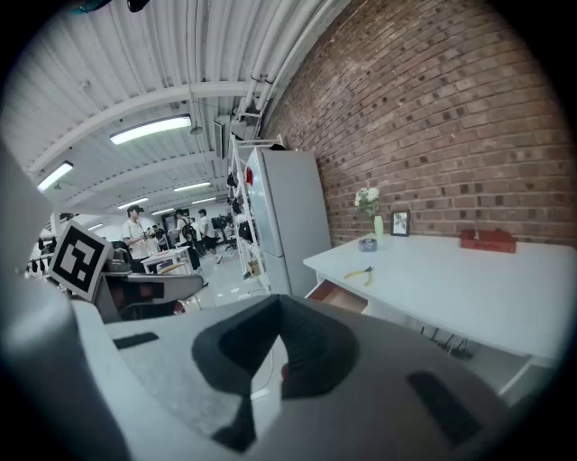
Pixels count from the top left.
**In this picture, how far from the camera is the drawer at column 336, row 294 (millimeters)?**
652 millimeters

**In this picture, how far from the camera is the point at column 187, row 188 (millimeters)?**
3700 millimeters

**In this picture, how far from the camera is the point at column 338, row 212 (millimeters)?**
1130 millimeters

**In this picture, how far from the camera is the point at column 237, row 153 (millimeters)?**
1312 millimeters

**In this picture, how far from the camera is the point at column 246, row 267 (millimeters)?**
2077 millimeters

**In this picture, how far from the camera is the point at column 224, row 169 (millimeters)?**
3698 millimeters

